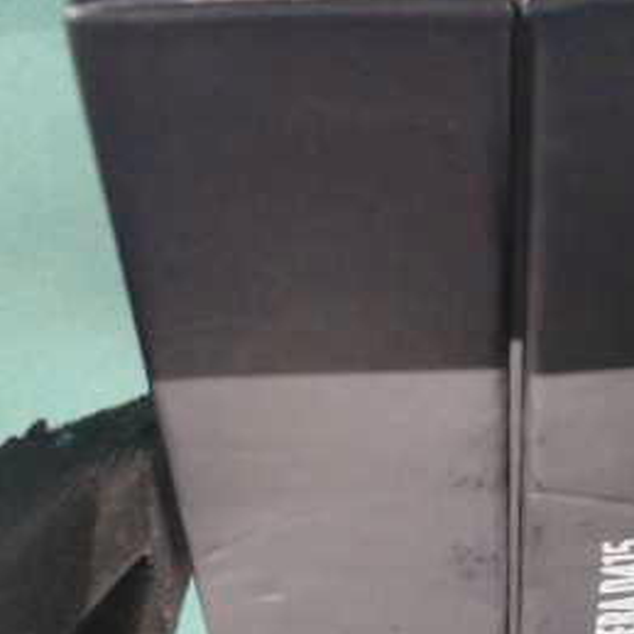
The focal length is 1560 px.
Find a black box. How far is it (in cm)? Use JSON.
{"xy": [290, 15], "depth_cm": 10.3}
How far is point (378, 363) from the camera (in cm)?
12.4
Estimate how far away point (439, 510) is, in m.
0.136
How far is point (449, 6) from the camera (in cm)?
10.3
